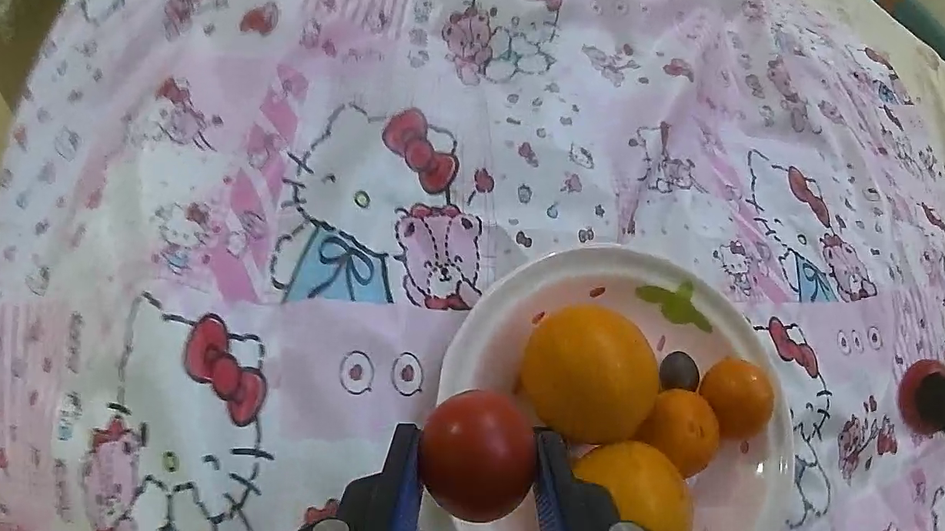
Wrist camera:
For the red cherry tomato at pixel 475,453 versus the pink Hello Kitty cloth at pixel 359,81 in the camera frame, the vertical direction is down.
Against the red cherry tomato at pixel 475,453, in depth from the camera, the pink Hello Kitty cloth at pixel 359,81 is farther.
